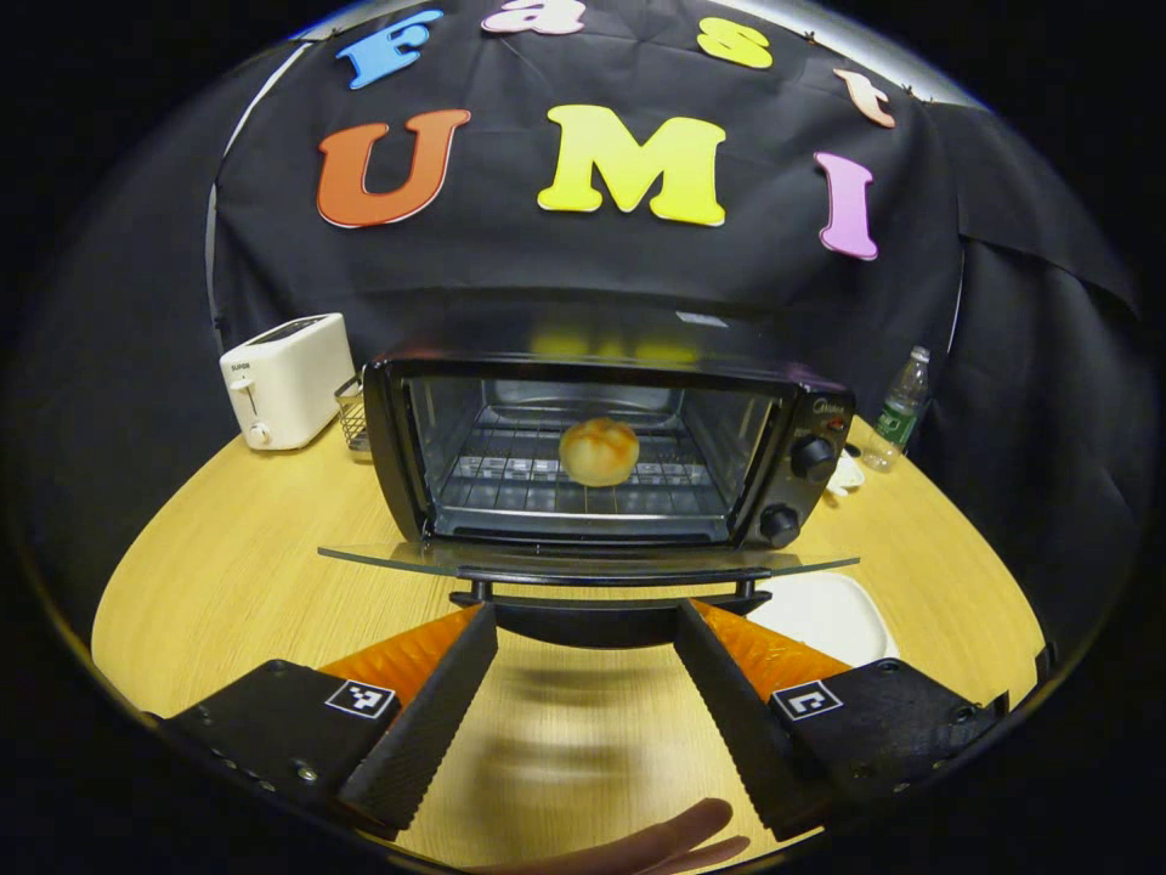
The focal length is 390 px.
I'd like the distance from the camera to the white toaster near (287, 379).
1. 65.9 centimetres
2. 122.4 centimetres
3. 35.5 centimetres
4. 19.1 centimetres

3. 35.5 centimetres

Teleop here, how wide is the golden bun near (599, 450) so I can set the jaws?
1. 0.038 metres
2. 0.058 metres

2. 0.058 metres

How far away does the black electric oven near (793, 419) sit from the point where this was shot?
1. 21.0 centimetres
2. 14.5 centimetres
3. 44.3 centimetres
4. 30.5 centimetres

1. 21.0 centimetres

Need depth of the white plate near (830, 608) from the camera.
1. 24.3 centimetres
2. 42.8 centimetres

1. 24.3 centimetres

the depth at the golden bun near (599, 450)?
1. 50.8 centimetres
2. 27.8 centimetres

2. 27.8 centimetres

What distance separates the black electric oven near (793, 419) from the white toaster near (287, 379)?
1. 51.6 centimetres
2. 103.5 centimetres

1. 51.6 centimetres

